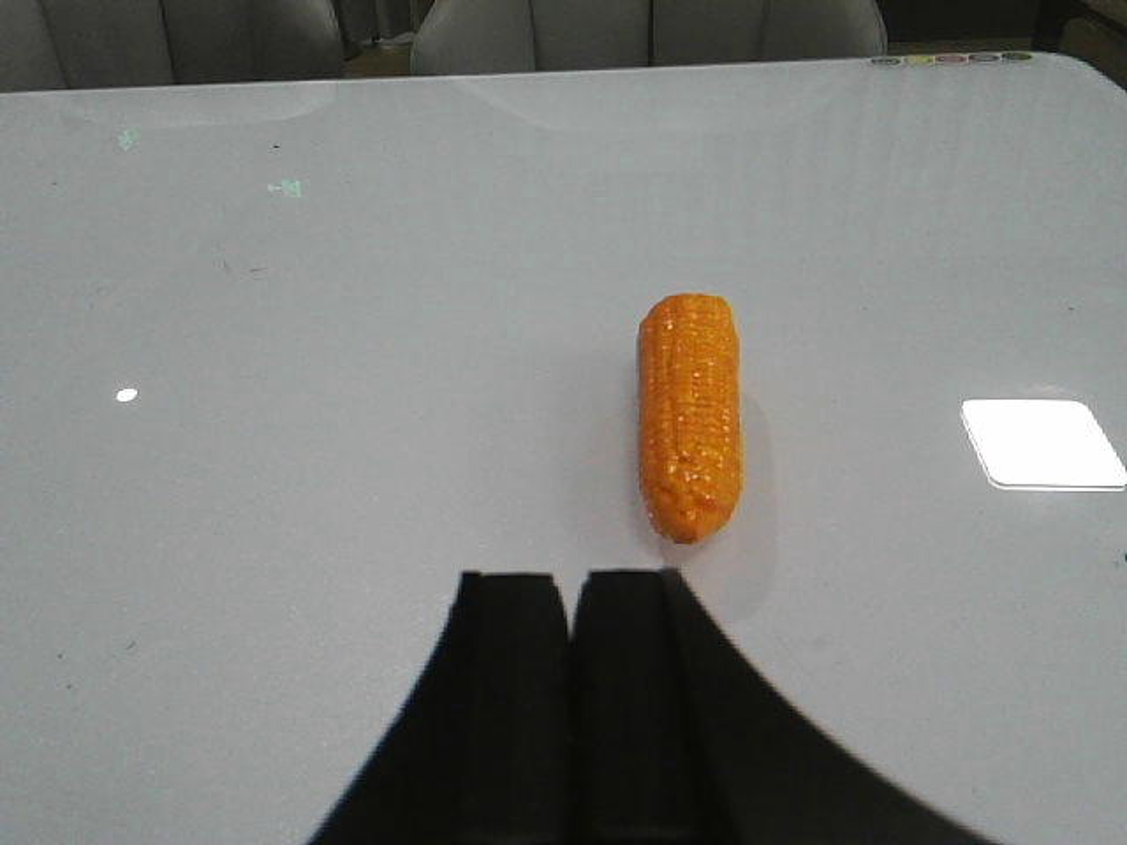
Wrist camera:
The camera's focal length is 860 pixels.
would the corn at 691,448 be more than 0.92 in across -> yes
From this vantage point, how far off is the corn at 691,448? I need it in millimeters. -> The estimated depth of the corn at 691,448 from the camera is 313 mm.
